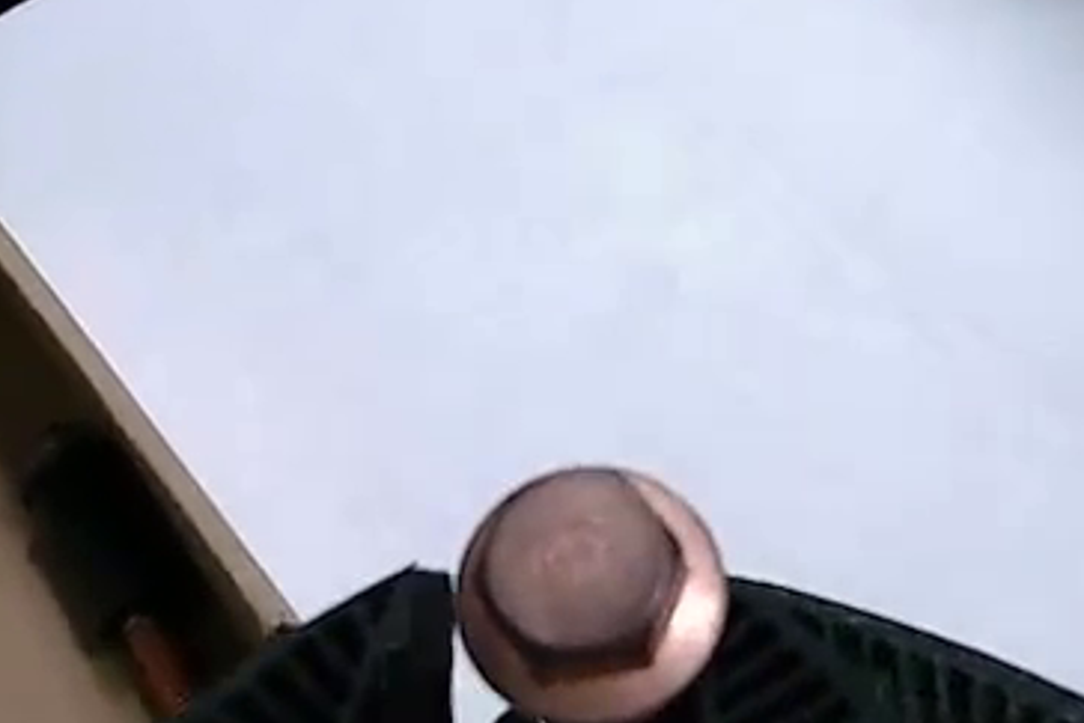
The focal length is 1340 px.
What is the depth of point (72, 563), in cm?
26.1
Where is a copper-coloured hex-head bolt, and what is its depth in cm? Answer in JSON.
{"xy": [591, 602], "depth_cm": 12.4}
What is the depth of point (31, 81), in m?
0.347
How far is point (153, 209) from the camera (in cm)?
32.5
